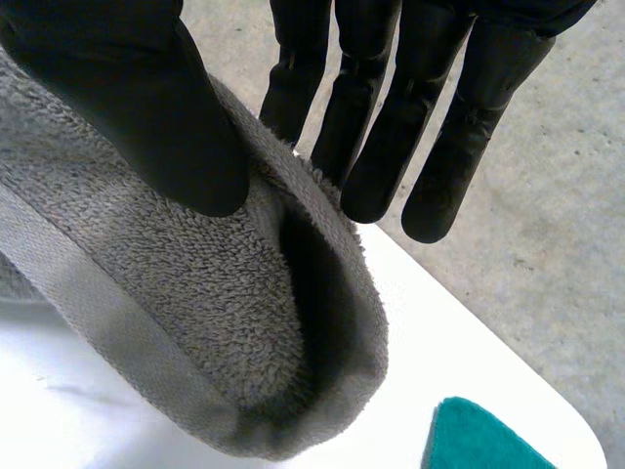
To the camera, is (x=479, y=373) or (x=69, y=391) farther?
(x=479, y=373)

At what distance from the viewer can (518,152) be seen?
20.83 inches

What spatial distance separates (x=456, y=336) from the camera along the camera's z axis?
50.8 cm

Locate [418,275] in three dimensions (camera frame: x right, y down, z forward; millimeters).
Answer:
(167, 67, 588)

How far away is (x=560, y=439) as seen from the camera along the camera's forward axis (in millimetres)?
462

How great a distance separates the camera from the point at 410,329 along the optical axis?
1.481 ft

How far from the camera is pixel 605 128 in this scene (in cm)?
47.7

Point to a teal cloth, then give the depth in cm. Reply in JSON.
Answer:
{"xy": [479, 434], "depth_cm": 31.1}

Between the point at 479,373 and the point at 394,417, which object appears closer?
the point at 394,417

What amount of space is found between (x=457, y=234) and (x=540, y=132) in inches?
7.04

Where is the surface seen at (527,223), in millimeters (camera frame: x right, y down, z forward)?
(308, -11, 539)

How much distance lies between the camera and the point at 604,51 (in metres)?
0.464

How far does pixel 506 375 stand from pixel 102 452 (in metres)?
0.490

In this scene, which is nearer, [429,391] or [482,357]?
[429,391]

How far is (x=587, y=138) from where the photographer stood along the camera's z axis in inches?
19.23

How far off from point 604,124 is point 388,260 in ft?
1.055

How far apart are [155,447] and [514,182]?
0.532 metres

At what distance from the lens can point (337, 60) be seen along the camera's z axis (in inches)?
24.76
